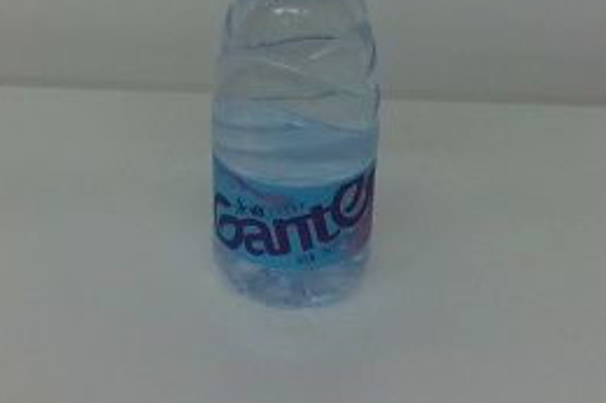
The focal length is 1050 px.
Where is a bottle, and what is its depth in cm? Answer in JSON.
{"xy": [299, 92], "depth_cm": 38.9}
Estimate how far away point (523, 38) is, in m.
0.661
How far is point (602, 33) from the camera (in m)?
0.661
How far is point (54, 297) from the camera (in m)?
0.436
